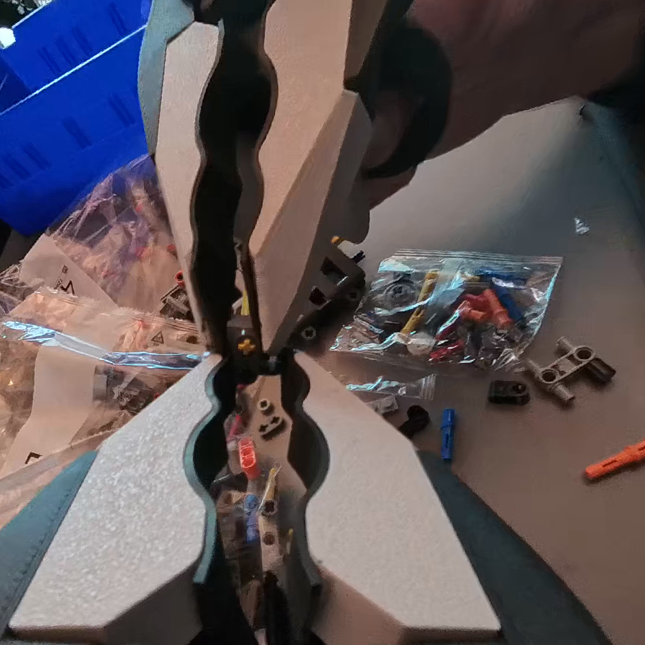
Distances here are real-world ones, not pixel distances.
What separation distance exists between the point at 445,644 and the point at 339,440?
4.3 cm

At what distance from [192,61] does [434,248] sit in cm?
16.8

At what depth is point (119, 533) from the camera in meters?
0.067

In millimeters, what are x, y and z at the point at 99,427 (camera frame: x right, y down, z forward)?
(-131, 63, 253)

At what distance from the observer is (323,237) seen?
125 millimetres

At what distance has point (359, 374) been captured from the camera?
24.6cm

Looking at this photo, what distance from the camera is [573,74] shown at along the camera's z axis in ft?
0.784

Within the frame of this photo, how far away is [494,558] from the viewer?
71 mm

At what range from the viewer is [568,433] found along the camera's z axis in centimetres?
19.9

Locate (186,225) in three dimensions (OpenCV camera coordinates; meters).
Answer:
(-0.039, -0.025, 0.132)

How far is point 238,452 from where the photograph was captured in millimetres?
223

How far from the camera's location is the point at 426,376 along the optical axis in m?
0.234

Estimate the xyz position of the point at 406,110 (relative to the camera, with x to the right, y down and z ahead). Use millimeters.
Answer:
(23, -61, 162)

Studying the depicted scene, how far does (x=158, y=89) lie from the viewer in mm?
157

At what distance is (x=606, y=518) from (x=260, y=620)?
0.438 ft
